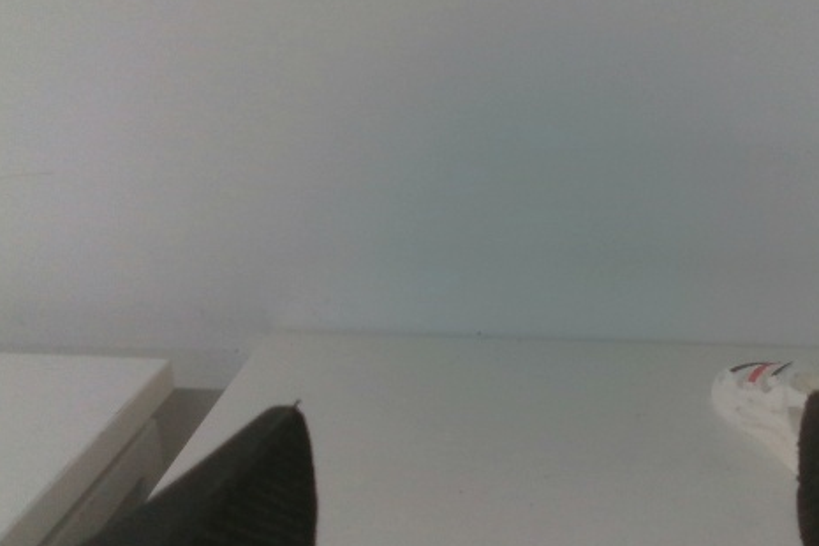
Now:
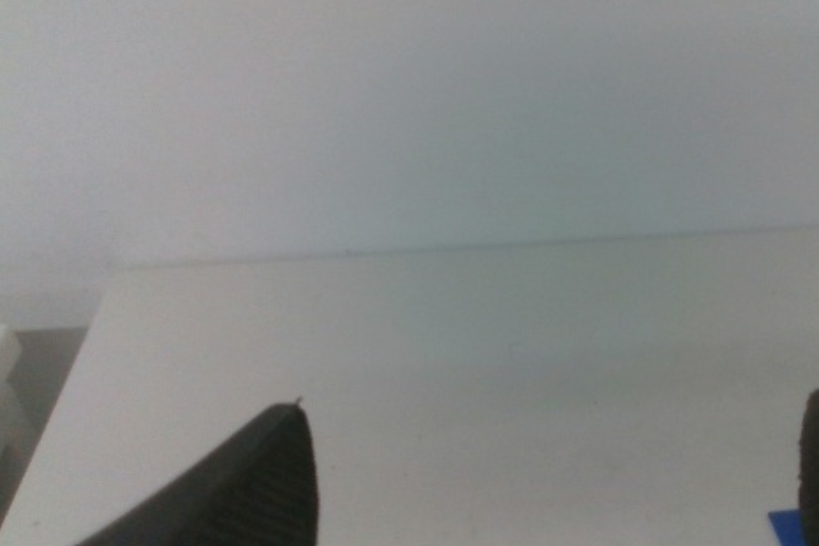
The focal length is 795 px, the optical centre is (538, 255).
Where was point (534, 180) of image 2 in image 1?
[666, 276]
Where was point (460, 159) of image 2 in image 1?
[597, 248]
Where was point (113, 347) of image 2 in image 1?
[258, 388]
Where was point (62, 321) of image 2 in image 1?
[213, 381]
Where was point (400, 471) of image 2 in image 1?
[526, 508]
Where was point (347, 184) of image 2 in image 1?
[490, 264]
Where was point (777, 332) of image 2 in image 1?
out of view
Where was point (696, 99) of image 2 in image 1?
out of view
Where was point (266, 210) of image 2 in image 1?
[413, 284]
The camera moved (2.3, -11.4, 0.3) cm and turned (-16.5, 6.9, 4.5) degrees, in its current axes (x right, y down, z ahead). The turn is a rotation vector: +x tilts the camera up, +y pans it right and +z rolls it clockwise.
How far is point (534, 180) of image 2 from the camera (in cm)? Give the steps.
Match in image 1: (666, 276)
Lens distortion: small
Corrected for the turn = (666, 276) rotated by (16.5, -6.9, -4.5) degrees = (564, 37)
Disparity in y = 37 - 180 = -143 px
Pixels from centre = 37 - 255 = -218 px
Depth = (focal length · move down - pixels from centre · move ahead) / disparity = (795 · (-11.4) - (-218) · 0.3) / (-143) = (-9063 - (-65.4)) / (-143) = -8997.6 / (-143) = 62.9 cm
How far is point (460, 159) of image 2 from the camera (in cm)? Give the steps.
Match in image 1: (597, 248)
Lens distortion: small
Corrected for the turn = (597, 248) rotated by (16.5, -6.9, -4.5) degrees = (491, 11)
Disparity in y = 11 - 159 = -148 px
Pixels from centre = 11 - 255 = -244 px
Depth = (focal length · move down - pixels from centre · move ahead) / disparity = (795 · (-11.4) - (-244) · 0.3) / (-148) = (-9063 - (-73.2)) / (-148) = -8989.8 / (-148) = 60.7 cm
